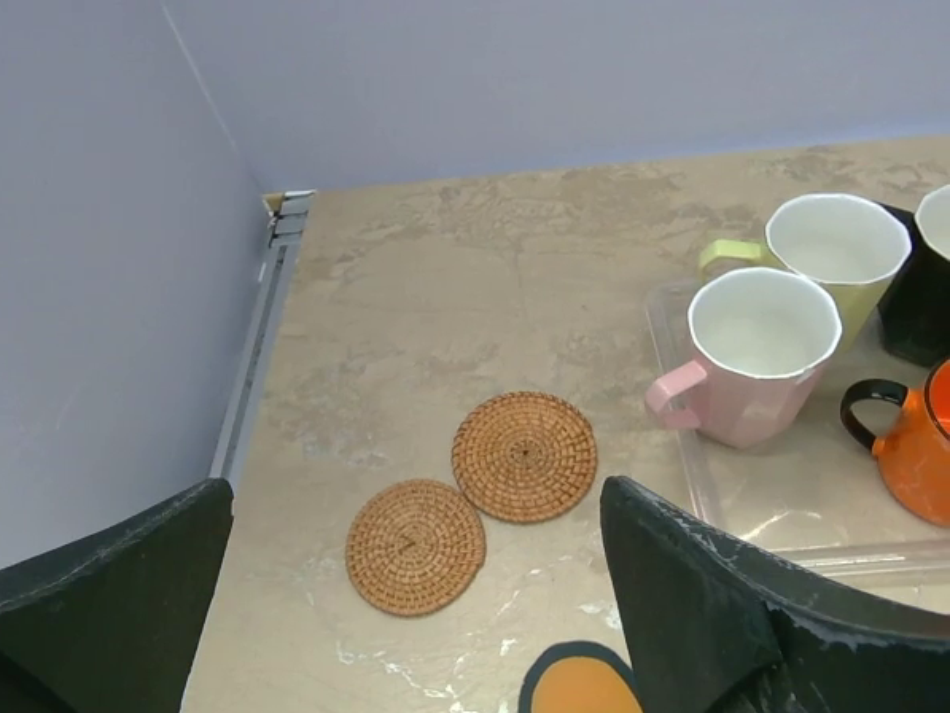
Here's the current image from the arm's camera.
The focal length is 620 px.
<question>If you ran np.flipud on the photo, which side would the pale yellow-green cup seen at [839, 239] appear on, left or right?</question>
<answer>right</answer>
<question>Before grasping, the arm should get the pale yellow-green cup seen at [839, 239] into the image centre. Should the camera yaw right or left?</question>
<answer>right</answer>
